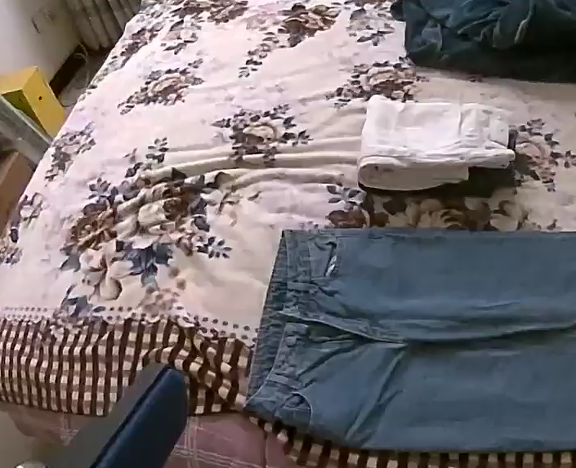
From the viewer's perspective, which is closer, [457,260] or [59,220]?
[457,260]

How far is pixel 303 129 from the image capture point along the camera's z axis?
1095 mm

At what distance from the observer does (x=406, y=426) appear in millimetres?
684

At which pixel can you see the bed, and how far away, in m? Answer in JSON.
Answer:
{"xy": [194, 121], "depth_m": 1.195}

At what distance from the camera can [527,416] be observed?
648 millimetres

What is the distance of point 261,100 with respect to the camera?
1188 millimetres

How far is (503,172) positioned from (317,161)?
14.96 inches

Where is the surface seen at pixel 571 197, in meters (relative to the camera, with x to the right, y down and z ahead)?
(0.541, -0.070, 0.859)

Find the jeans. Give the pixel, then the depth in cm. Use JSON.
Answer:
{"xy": [495, 333], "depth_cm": 73.2}

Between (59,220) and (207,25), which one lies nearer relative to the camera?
(59,220)

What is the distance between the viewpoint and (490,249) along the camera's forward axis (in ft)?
2.719

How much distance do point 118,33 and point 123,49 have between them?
0.966m

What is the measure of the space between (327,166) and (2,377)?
82.4cm

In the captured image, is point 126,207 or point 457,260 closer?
point 457,260

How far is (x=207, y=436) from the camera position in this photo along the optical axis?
0.765 meters

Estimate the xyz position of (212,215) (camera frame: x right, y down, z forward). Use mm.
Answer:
(-152, -37, 1008)

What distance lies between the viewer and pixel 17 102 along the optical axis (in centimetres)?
181.1

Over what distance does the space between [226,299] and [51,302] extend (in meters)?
0.399

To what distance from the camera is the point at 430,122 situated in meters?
0.936
